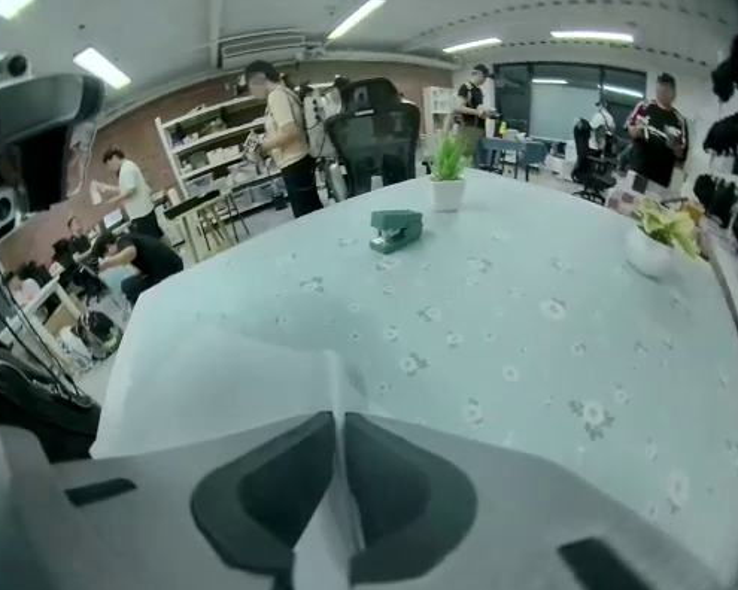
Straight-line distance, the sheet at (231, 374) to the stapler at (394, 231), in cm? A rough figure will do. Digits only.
21
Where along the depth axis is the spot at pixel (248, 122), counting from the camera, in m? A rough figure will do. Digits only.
2.86
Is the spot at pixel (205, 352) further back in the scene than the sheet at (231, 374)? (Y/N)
Y.
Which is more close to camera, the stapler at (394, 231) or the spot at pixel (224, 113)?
stapler at (394, 231)
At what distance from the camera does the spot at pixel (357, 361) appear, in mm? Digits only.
143
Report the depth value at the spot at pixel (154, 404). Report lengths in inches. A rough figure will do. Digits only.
5
